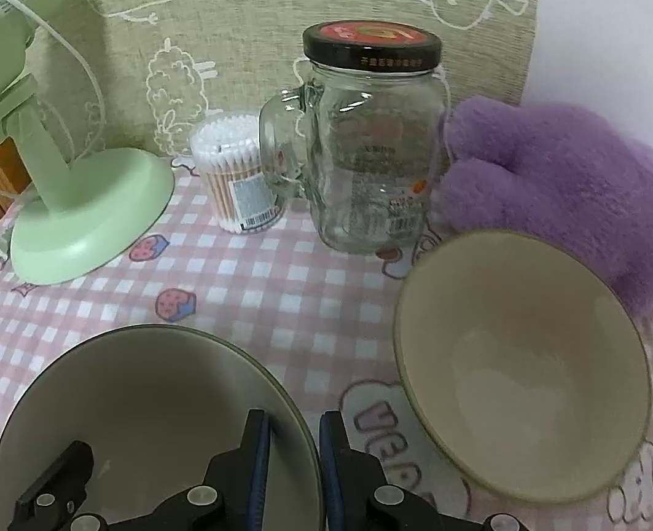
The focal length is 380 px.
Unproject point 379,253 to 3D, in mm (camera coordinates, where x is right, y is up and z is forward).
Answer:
(36, 9, 258)

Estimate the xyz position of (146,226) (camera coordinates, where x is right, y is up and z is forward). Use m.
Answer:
(-0.143, 0.035, 0.279)

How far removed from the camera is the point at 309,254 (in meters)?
0.26

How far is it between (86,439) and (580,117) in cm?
33.8

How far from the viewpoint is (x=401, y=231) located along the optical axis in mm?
240

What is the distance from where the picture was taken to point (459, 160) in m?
0.25

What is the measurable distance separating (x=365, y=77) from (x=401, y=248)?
12.5 cm

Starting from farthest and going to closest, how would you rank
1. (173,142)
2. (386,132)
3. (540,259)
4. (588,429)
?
(173,142) → (386,132) → (540,259) → (588,429)

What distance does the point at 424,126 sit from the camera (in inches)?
7.54

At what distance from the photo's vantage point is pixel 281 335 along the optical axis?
8.46 inches

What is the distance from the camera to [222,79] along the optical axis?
0.954ft

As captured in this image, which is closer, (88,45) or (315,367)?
(315,367)

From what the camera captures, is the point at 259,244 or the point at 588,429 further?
the point at 259,244

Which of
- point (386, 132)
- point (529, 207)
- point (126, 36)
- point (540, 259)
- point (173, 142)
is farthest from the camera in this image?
point (173, 142)

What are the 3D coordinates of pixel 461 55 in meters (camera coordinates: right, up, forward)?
(0.101, 0.159, 0.238)

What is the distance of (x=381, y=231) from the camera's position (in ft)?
0.78

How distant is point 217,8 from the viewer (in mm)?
241

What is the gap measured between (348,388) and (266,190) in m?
0.14

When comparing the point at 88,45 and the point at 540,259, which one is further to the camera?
the point at 88,45

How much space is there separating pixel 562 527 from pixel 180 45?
0.43 m

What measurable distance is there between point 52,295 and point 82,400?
166mm

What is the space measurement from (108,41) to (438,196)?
31.7 centimetres

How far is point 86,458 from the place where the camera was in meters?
0.12
